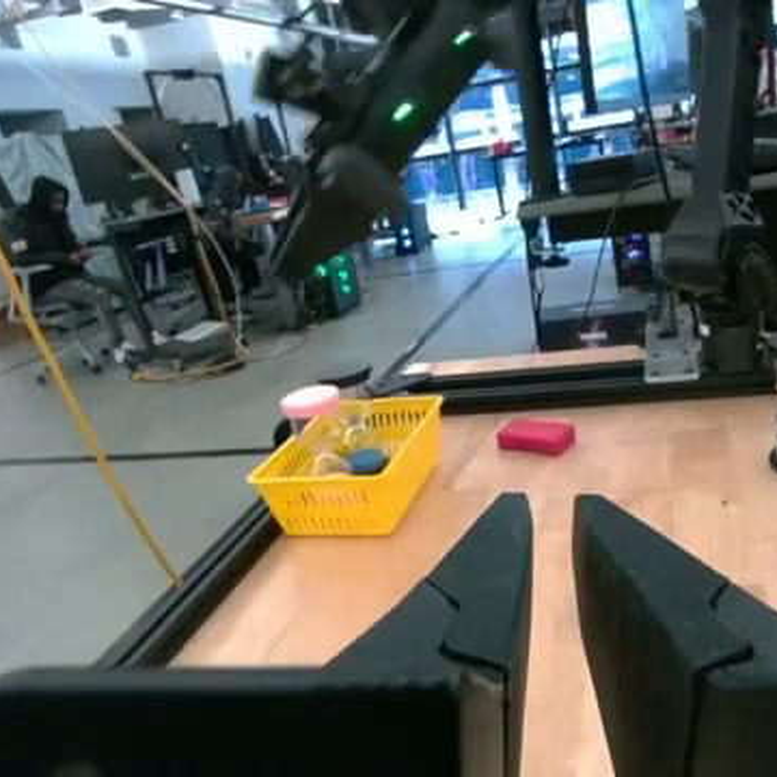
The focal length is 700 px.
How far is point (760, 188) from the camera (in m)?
0.941
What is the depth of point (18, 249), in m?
4.118
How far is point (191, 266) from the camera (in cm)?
442.6
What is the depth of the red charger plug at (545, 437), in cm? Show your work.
Real size ~ 6.6 cm
Endpoints: (499, 433), (575, 440)
Apparent size = sqrt((575 - 499)**2 + (440 - 433)**2) = 76 px
Depth = focal length * real size / apparent size = 700 * 6.6 / 76 = 60.8 cm
